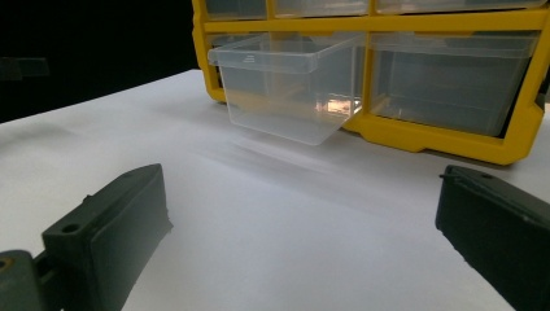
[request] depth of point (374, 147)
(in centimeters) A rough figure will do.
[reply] Depth: 29 cm.
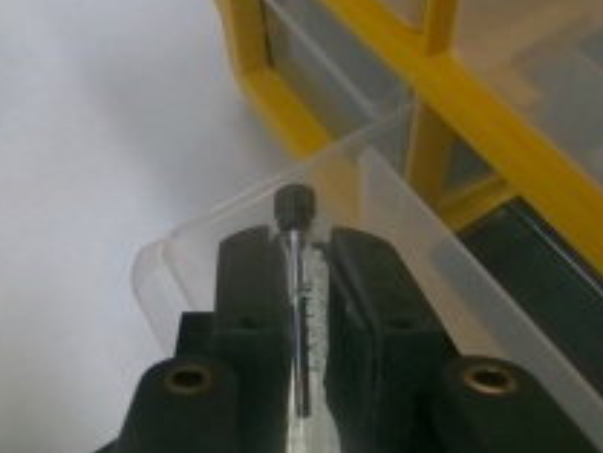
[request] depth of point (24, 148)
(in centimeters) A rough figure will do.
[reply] Depth: 33 cm.
